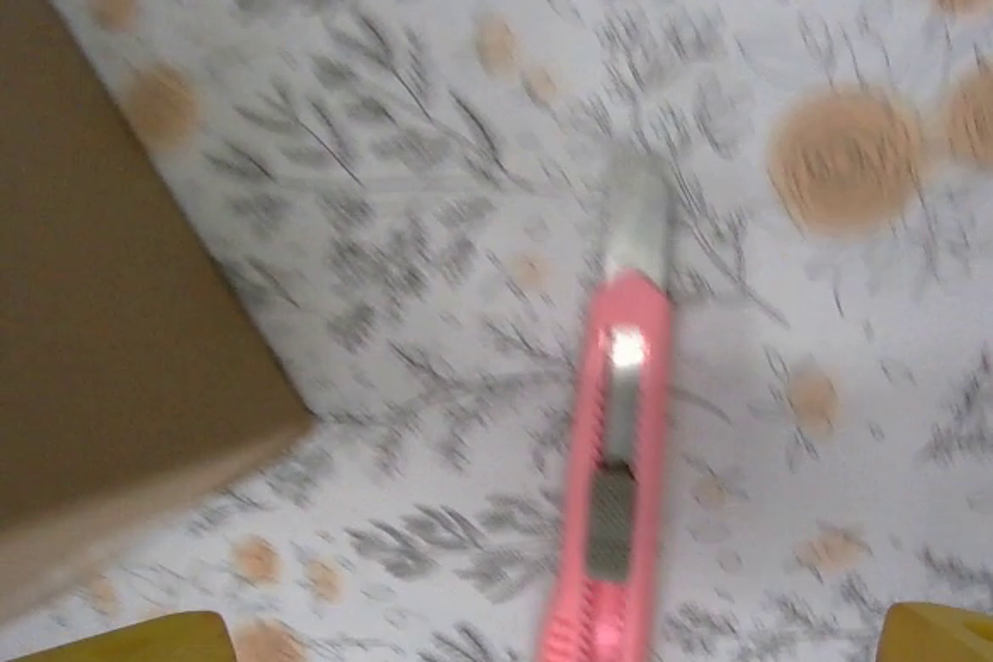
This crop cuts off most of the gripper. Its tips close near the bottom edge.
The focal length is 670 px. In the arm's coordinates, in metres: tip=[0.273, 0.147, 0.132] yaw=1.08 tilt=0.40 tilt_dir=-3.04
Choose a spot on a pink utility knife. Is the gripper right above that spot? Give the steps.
Pink utility knife: pixel (612, 494)
Going straight down, the gripper lands at: (634, 471)
Offset right in the picture ≈ -0.006 m
Offset up in the picture ≈ -0.006 m
Picture right, in the arm's axes = (cos(yaw), sin(yaw)) = (cos(1.08), sin(1.08)) = (0.471, 0.882)
Picture up, in the arm's axes = (-sin(yaw), cos(yaw)) = (-0.882, 0.471)
Move = offset right × picture right + offset up × picture up = -0.006 × (0.471, 0.882) + (-0.006) × (-0.882, 0.471) = (0.002, -0.008) m
New position = tip + move = (0.273, 0.147) + (0.002, -0.008) = (0.275, 0.139) m
Distance to move = √(0.002² + (-0.008)²) = 0.008 m
Lined up (within 0.02 m)? 0.008 < 0.02, so yes
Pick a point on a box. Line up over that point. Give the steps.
Box: pixel (102, 322)
Going straight down, the gripper lands at: (634, 471)
Offset right in the picture ≈ -0.129 m
Offset up in the picture ≈ 0.046 m
Picture right, in the arm's axes = (cos(yaw), sin(yaw)) = (cos(1.08), sin(1.08)) = (0.471, 0.882)
Picture up, in the arm's axes = (-sin(yaw), cos(yaw)) = (-0.882, 0.471)
Move = offset right × picture right + offset up × picture up = -0.129 × (0.471, 0.882) + 0.046 × (-0.882, 0.471) = (-0.101, -0.092) m
New position = tip + move = (0.273, 0.147) + (-0.101, -0.092) = (0.172, 0.055) m
Distance to move = √((-0.101)² + (-0.092)²) = 0.137 m
Lined up already (within 0.02 m)? 0.137 ≥ 0.02, so no
